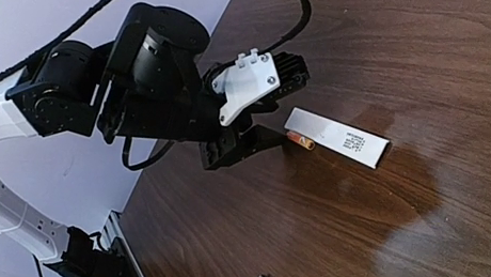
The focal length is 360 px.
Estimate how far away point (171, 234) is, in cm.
56.6
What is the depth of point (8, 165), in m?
0.714
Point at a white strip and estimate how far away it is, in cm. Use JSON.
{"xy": [354, 143], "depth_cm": 33.6}
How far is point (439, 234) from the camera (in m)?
0.232
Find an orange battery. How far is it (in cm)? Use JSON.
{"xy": [296, 137], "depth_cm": 40.8}
